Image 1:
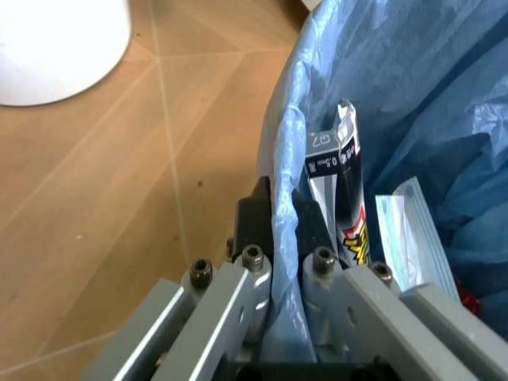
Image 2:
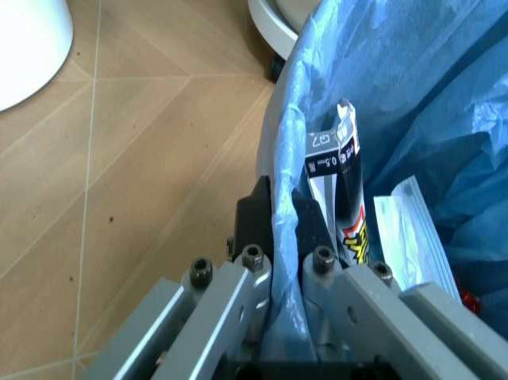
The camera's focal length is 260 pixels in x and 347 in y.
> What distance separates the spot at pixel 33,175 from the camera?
431 mm
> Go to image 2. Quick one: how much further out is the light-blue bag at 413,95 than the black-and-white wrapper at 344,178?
32 mm
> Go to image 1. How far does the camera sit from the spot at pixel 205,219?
439 mm
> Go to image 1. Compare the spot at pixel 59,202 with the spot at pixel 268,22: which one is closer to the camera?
the spot at pixel 59,202
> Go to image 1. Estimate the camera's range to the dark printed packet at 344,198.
152 mm
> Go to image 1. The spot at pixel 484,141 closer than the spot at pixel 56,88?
yes
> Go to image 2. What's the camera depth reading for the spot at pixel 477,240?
185 mm
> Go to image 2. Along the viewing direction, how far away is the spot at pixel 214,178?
492 mm
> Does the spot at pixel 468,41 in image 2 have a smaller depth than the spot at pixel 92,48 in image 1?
yes
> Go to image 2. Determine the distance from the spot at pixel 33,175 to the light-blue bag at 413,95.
546 mm
